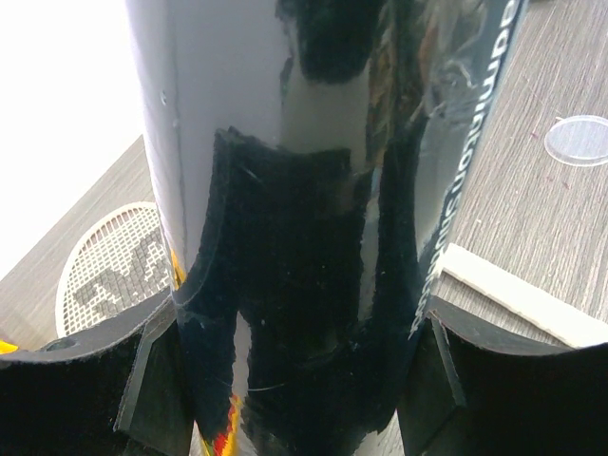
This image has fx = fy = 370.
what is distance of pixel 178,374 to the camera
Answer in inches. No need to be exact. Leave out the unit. 4
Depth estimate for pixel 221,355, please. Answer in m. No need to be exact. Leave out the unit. 0.08
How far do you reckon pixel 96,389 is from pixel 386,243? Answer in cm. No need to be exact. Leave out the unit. 6
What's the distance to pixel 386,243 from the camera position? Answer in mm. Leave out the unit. 67
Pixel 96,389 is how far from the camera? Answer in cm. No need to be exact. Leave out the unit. 6
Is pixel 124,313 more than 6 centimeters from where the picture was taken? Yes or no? yes
